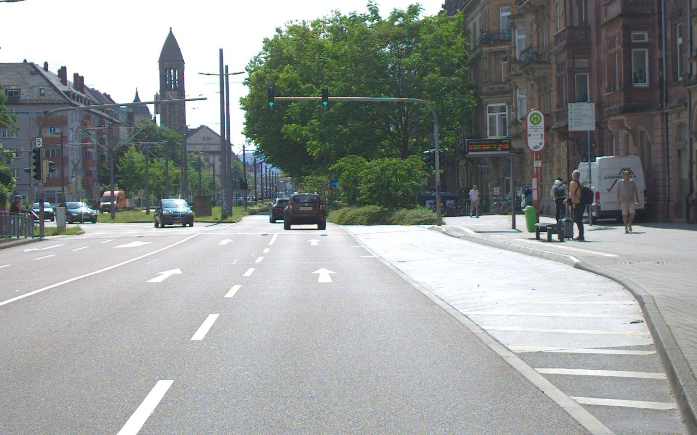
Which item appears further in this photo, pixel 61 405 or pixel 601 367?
pixel 601 367

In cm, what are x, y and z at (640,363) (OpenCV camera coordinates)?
(252, 125, 1202)

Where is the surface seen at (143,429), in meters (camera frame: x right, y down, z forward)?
(-1.31, 1.35, 8.93)

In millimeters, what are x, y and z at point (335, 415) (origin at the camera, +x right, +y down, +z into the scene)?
(-92, 1344, 9489)

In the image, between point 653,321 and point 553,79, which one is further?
point 553,79

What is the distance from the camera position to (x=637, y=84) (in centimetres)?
5232

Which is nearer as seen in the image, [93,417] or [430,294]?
[93,417]

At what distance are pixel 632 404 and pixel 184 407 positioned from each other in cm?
319

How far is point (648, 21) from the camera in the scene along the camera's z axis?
52.4 m

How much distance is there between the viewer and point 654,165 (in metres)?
51.7

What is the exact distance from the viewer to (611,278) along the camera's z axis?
2218 centimetres

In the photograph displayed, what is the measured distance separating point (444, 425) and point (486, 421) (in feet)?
1.24

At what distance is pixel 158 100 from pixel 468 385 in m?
48.6

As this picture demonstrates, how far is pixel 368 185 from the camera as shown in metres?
78.4

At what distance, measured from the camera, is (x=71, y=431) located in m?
8.71

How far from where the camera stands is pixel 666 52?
52359 mm

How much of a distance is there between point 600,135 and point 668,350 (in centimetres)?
5174

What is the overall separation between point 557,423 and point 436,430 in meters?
0.90

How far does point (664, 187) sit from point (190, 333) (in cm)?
4063

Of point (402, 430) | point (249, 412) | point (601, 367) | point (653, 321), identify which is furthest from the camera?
point (653, 321)

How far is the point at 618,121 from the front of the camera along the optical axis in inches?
2415

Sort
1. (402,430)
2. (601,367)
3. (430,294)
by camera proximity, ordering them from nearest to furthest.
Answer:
(402,430), (601,367), (430,294)

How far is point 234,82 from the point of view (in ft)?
262
